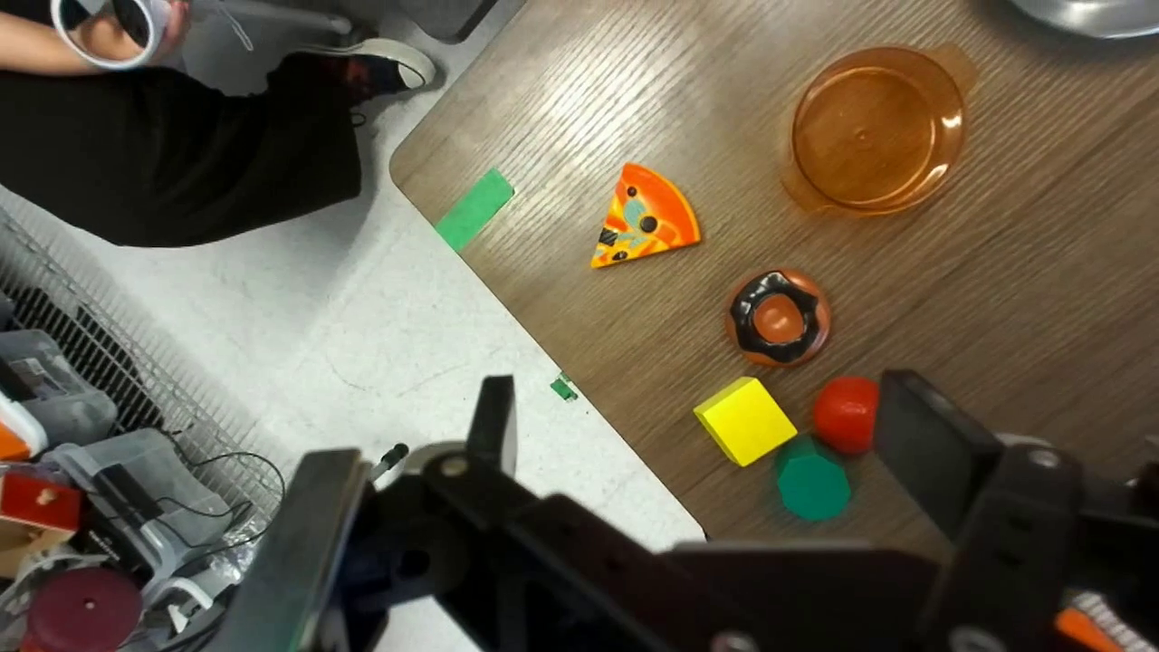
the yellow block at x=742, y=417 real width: 4 cm
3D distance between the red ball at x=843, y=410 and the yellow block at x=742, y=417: 6 cm
